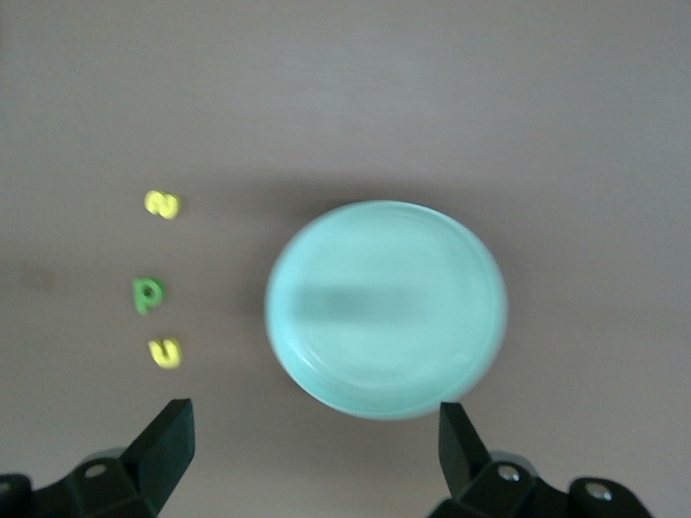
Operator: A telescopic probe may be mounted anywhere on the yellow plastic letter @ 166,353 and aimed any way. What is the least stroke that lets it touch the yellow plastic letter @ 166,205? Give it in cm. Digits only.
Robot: 11
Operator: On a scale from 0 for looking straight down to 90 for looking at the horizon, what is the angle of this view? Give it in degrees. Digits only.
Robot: 15
